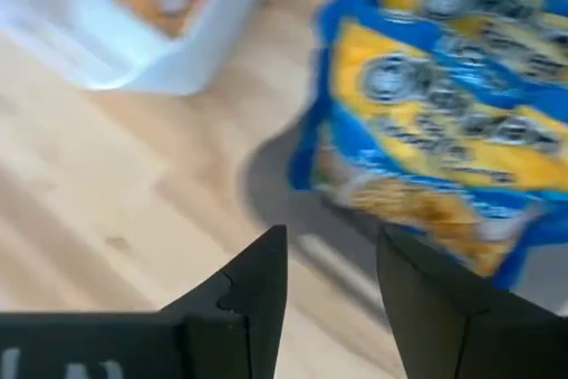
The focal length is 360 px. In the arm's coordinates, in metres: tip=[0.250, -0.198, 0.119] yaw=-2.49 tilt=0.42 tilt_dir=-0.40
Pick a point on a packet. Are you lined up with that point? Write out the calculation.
Packet: at (442, 157)
Where the gripper would land: (354, 213)
Gap right in the image: about 0.039 m
Gap up in the image: about 0.028 m
Image right, in the arm's axes = (cos(yaw), sin(yaw)) = (cos(-2.49), sin(-2.49)) = (-0.795, -0.606)
Image up, in the arm's axes = (-sin(yaw), cos(yaw)) = (0.606, -0.795)
Move = gap right * image right + gap up * image up = 0.039 * (-0.795, -0.606) + 0.028 * (0.606, -0.795) = (-0.014, -0.046) m
New position = tip + move = (0.250, -0.198) + (-0.014, -0.046) = (0.236, -0.244) m
Distance to move = sqrt((-0.014)^2 + (-0.046)^2) = 0.048 m
Lined up (within 0.02 m)? 0.048 >= 0.02, so no
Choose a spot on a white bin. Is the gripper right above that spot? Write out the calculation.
White bin: at (60, 16)
Where the gripper would land: (354, 213)
Gap right in the image: about -0.210 m
Gap up in the image: about 0.135 m
Image right, in the arm's axes = (cos(yaw), sin(yaw)) = (cos(-2.49), sin(-2.49)) = (-0.795, -0.606)
Image up, in the arm's axes = (-sin(yaw), cos(yaw)) = (0.606, -0.795)
Move = gap right * image right + gap up * image up = -0.210 * (-0.795, -0.606) + 0.135 * (0.606, -0.795) = (0.249, 0.020) m
New position = tip + move = (0.250, -0.198) + (0.249, 0.020) = (0.499, -0.178) m
Distance to move = sqrt(0.249^2 + 0.020^2) = 0.250 m
Lined up (within 0.02 m)? 0.250 >= 0.02, so no
